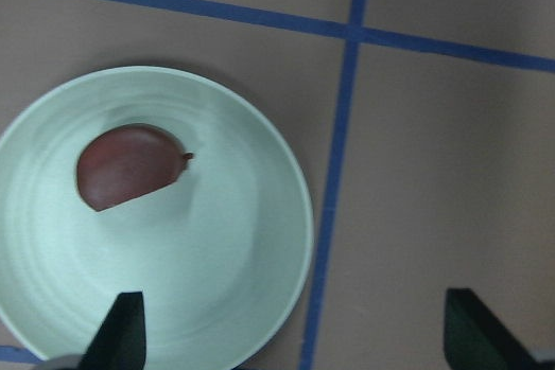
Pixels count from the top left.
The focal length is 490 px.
Q1. To grasp the brown bun, what opening width is needed, in cm?
A1. 4.2 centimetres

Q2. What's the physical length of the brown bun, in cm?
A2. 6.3 centimetres

Q3. Estimate the camera's range to the brown bun. In cm, please.
A3. 28.2 centimetres

